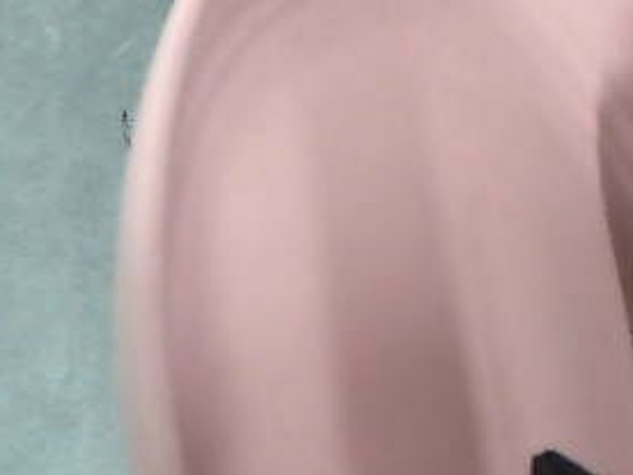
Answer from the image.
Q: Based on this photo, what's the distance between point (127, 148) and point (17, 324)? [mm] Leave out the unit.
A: 81
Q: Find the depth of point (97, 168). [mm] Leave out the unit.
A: 387
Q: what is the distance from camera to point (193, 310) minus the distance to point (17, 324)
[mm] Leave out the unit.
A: -239
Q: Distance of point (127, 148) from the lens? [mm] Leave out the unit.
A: 383
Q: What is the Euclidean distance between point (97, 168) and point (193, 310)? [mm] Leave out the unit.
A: 245
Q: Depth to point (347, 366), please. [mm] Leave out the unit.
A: 178
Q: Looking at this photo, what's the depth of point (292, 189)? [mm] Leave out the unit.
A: 177
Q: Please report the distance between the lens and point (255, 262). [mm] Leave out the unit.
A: 167
